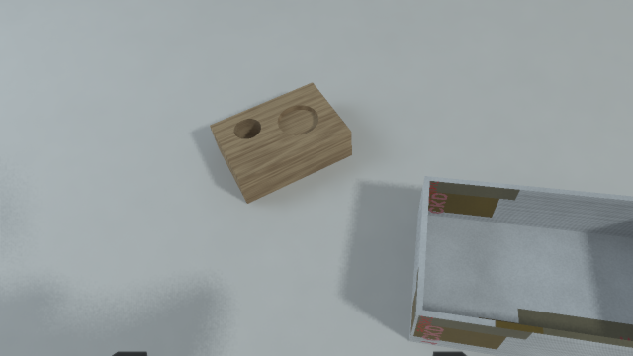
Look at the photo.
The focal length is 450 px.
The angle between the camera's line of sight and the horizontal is 53°.
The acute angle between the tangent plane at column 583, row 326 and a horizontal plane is 0°.
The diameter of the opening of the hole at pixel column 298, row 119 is 0.022 metres.
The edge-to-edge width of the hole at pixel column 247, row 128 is 0.014 metres.
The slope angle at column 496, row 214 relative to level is 90°.
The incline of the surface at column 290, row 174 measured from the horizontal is 90°.
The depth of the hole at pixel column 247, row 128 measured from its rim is 0.013 metres.
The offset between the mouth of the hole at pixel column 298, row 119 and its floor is 0.003 metres.
